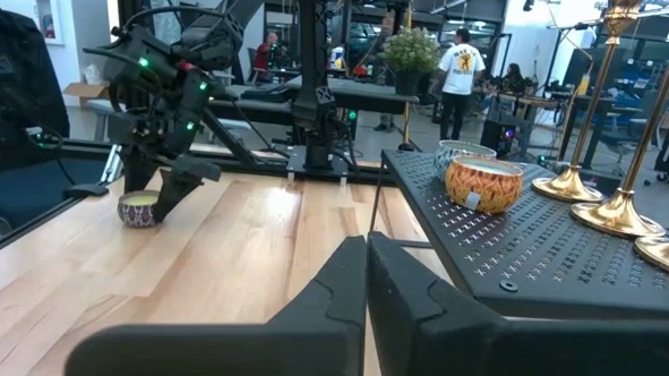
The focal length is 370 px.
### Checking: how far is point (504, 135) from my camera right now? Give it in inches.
143.9 inches, roughly.

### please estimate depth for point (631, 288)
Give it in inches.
Somewhere near 8.4 inches.

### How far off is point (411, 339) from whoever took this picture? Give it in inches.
About 2.8 inches.

